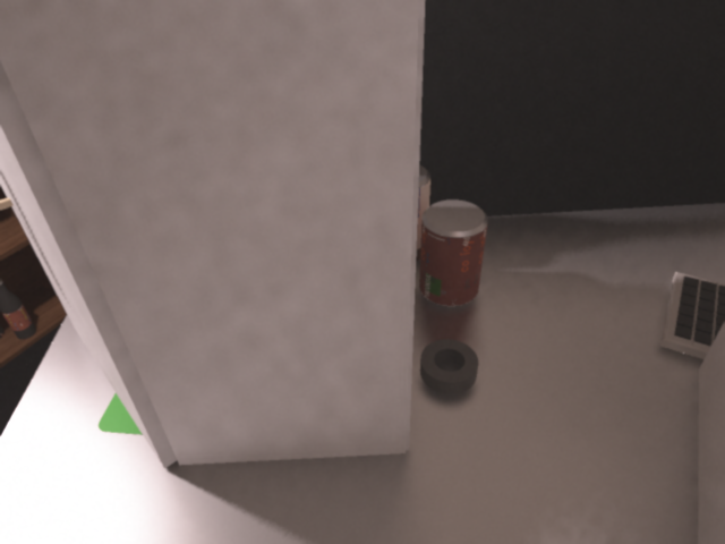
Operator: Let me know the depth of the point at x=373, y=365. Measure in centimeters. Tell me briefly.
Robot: The camera is 43 centimeters from the point at x=373, y=365.
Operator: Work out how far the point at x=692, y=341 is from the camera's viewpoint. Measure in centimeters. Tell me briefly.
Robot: Looks like 58 centimeters.
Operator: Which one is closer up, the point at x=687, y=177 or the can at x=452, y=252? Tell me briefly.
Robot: The nearer one is the can at x=452, y=252.
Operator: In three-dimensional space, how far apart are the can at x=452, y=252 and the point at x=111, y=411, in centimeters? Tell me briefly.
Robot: Around 39 centimeters, point to point.
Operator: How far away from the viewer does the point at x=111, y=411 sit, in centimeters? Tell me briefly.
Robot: Around 55 centimeters.
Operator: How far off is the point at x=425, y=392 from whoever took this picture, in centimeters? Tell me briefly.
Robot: It's 56 centimeters away.
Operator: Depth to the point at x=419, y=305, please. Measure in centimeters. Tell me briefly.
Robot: Somewhere near 66 centimeters.
